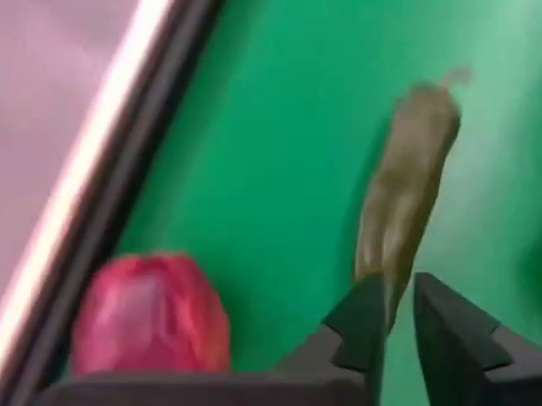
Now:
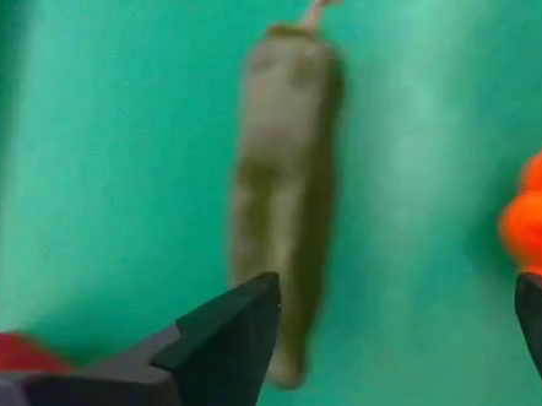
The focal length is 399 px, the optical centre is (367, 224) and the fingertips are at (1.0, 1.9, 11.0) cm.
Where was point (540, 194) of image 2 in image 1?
out of view
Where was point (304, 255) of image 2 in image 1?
[406, 247]
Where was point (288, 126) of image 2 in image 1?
[419, 154]
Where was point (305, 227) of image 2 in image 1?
[412, 227]
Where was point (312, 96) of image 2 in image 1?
[437, 137]
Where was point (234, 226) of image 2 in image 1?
[368, 210]
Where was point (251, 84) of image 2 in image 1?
[400, 120]
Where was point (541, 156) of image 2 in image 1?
out of view
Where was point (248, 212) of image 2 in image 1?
[379, 205]
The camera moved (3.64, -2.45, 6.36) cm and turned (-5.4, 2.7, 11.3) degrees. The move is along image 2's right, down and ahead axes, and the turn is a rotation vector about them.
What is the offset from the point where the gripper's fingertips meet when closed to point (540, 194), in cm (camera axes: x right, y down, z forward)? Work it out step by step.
Same point in image 1: out of view, so can't triangulate
Depth by eye ≈ 13.5 cm
Right of the camera = (x - centre x) · depth / focal length = (540 - 367) · 13.5 / 399 = 5.9 cm
Down from the camera = (y - centre y) · depth / focal length = (194 - 224) · 13.5 / 399 = -1.0 cm
From the fingertips = (right, down, depth) - fingertips = (5.9, -1.0, 13.5) - (1.0, 1.9, 11.0) = (4.9, -2.9, 2.5) cm
Between the fingers? no
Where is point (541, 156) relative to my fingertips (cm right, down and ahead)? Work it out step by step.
Same point in image 1: out of view, so can't triangulate
Depth by eye ≈ 14.3 cm
Right of the camera = (x - centre x) · depth / focal length = (541 - 367) · 14.3 / 399 = 6.2 cm
Down from the camera = (y - centre y) · depth / focal length = (156 - 224) · 14.3 / 399 = -2.4 cm
From the fingertips = (right, down, depth) - fingertips = (6.2, -2.4, 14.3) - (1.0, 1.9, 11.0) = (5.2, -4.3, 3.3) cm
Between the fingers? no
